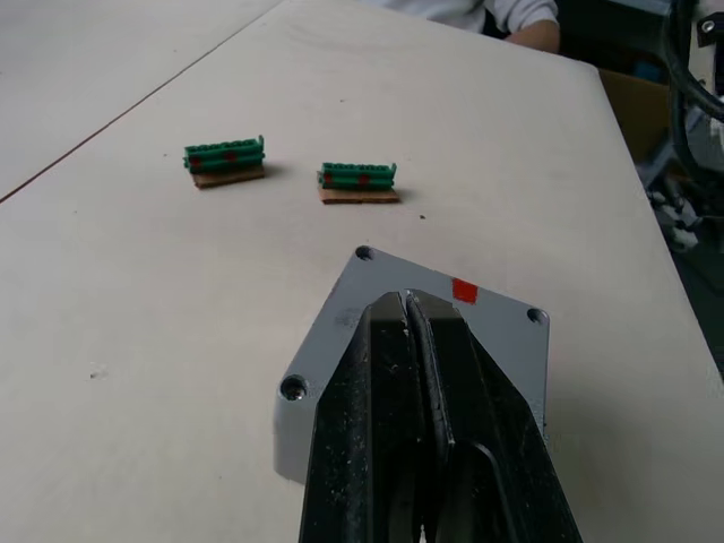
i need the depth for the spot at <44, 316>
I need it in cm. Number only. 19.0
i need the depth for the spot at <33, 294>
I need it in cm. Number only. 19.7
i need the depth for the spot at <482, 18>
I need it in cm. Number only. 93.2
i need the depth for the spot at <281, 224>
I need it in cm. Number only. 25.5
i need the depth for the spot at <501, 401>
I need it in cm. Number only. 6.5
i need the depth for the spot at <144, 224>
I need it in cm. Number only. 23.7
